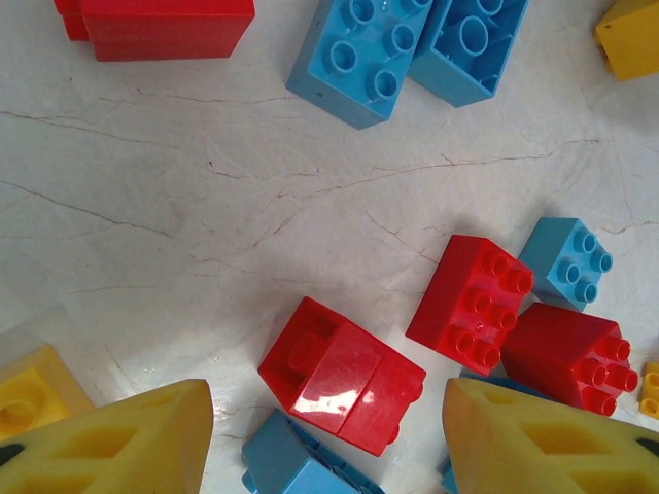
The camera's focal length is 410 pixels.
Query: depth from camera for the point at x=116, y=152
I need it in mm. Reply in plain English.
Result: Estimated at 117 millimeters.
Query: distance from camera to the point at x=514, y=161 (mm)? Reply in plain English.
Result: It's roughly 182 millimeters from the lens.
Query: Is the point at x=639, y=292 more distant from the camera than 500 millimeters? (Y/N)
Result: N
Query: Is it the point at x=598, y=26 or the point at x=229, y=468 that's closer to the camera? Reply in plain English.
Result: The point at x=229, y=468 is the nearer one.
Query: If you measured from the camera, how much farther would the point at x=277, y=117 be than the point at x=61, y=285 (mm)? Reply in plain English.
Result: Roughly 21 millimeters farther from the camera.
